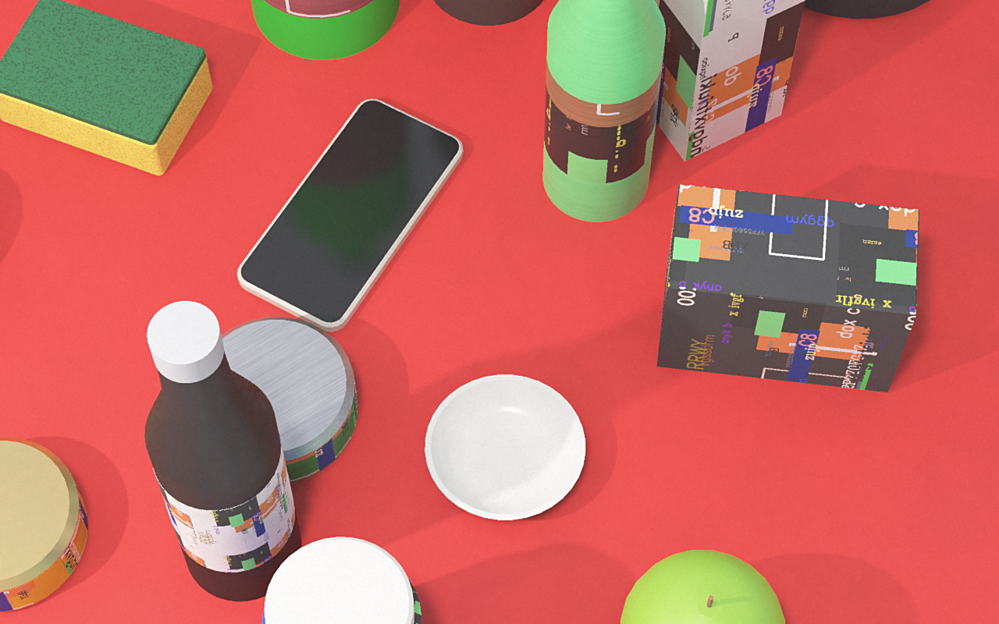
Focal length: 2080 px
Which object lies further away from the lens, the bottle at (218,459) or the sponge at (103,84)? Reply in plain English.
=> Probably the sponge.
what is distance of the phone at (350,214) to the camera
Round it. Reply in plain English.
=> I'd estimate 1.16 m.
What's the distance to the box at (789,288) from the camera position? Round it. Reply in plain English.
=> I'd estimate 1.04 m.
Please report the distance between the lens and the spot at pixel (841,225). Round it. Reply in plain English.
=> Roughly 1.06 m from the viewpoint.
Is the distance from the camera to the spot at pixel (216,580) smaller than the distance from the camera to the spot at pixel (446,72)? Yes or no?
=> Yes
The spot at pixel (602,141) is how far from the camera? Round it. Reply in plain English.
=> 1.09 m.
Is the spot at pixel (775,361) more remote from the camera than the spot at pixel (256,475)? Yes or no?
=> Yes
